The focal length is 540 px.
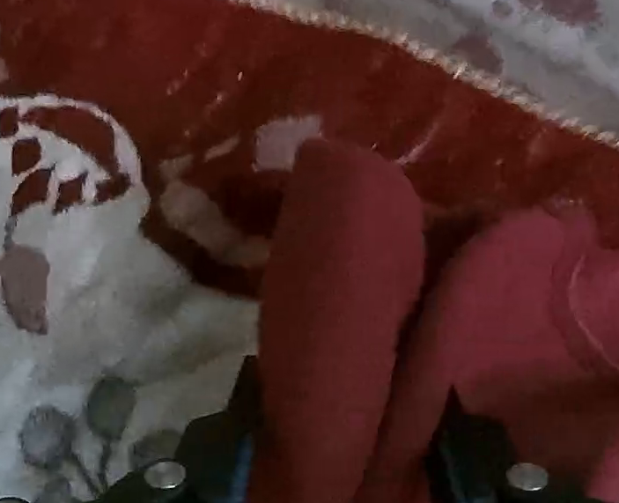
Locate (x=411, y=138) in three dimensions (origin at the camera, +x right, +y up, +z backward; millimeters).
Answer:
(40, 45, -209)

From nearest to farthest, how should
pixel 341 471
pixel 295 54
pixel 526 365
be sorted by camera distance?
pixel 341 471, pixel 526 365, pixel 295 54

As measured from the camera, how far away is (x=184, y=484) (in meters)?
0.078

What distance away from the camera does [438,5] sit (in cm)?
20.6

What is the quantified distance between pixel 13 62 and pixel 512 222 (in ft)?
0.948

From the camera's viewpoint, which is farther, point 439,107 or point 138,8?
point 138,8

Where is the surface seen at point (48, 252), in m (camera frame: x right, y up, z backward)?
(-0.123, -0.001, -0.235)

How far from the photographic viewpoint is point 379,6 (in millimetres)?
227

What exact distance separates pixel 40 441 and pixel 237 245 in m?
0.104

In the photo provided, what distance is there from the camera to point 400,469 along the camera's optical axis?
0.104 metres

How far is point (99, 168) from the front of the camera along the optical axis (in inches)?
10.02

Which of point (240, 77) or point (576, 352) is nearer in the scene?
point (576, 352)

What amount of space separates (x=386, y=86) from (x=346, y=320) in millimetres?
149

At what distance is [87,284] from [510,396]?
165 millimetres

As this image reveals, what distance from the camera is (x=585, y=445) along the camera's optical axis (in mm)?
115

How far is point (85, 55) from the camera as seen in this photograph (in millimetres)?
277

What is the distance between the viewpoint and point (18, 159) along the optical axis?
0.278m

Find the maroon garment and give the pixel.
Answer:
(350, 293)
